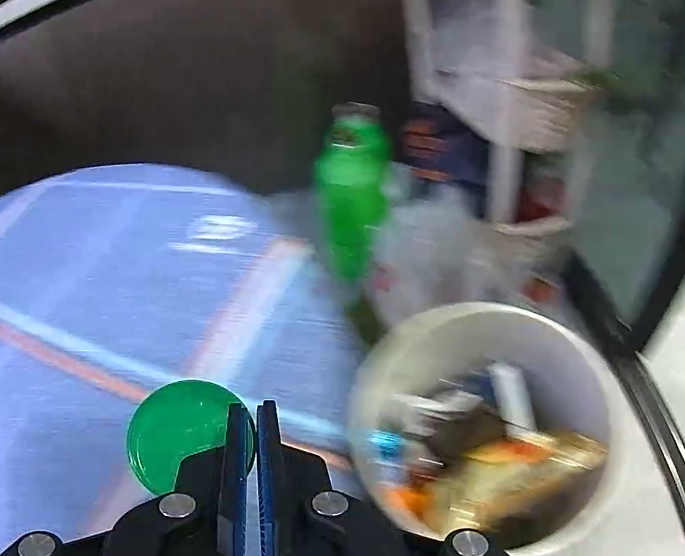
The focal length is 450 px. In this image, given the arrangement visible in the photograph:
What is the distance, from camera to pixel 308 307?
24.2 cm

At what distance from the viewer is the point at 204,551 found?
0.219ft

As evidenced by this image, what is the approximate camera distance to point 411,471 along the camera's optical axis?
355 mm

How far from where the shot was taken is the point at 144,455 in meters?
0.112

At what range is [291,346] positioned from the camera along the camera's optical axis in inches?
8.83

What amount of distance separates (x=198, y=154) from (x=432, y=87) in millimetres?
623

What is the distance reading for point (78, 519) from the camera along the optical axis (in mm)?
160

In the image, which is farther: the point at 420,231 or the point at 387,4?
the point at 387,4

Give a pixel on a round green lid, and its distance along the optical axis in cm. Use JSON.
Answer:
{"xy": [179, 435], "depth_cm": 11.7}

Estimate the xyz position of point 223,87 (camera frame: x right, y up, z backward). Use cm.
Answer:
(-27.1, 47.3, -101.1)

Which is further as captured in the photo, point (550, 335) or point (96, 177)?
point (96, 177)

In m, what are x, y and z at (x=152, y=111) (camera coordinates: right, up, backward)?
(-0.452, 0.426, -0.998)

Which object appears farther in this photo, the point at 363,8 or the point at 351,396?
the point at 363,8

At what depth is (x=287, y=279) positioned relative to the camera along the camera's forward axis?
0.258 meters

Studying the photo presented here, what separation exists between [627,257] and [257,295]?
0.825 meters

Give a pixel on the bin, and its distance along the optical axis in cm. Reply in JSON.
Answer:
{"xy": [583, 362], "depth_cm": 31.6}

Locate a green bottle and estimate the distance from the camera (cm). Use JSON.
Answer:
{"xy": [350, 194], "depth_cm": 85.2}

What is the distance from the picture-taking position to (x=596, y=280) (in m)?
0.913

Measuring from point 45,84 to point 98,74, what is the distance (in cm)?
14.0

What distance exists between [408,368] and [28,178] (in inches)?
45.00

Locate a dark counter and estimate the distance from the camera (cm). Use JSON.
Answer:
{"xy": [117, 63], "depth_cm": 88.8}
